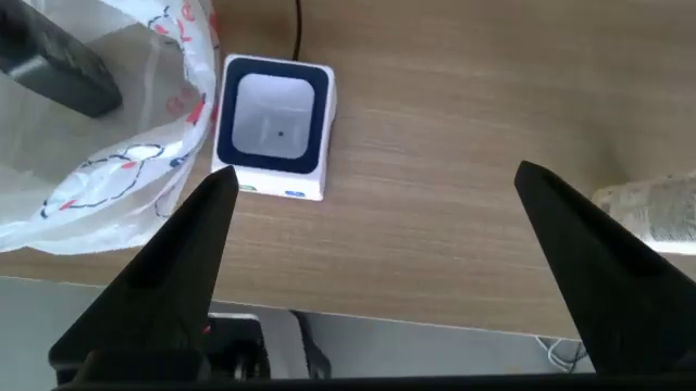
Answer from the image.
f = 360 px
[request] What's the camera depth reading for the spot at pixel (334, 164), in inches?
[reply] 13.7
[request] Now determine: the spot at pixel (644, 71) or the spot at pixel (30, 118), which is farther from the camera?
[reply] spot at pixel (644, 71)
[request] What's the z-distance of the spot at pixel (531, 28) from the camera, in inches?
[reply] 15.3
[request] Give me the depth of the spot at pixel (189, 122). (in inches)
[reply] 10.7
